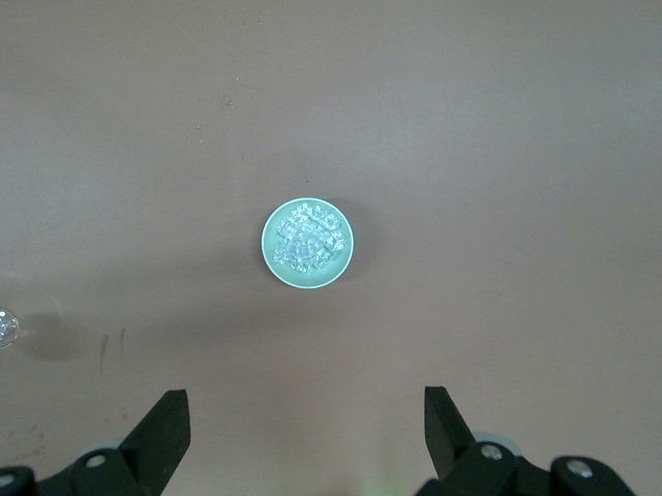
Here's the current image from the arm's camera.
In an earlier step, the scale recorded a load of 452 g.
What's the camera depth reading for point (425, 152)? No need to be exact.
That's 61 centimeters.

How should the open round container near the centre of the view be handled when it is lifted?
Keep it upright to avoid spilling

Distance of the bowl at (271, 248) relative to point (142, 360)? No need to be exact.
Just about 30 centimeters.

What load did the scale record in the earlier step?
452 g

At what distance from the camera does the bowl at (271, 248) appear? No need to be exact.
Roughly 60 centimeters.

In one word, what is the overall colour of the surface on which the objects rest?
Grey

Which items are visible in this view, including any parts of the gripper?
Mint bowl, clear cubes, partial transparent object, black gripper fingers

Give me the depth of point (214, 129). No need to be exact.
Close to 61 centimeters.

